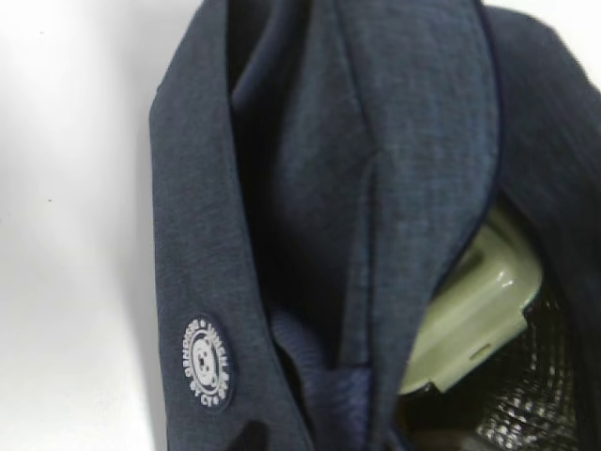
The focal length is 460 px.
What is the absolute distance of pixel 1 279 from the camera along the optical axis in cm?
24.6

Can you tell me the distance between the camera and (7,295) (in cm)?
24.7

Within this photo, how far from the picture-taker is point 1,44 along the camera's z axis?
25.4 cm

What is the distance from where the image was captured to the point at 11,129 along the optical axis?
0.252 m

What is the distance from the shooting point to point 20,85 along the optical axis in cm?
25.5

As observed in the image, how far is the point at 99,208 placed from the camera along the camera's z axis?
0.260 m

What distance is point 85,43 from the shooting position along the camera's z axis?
264 mm

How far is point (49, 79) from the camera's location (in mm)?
259
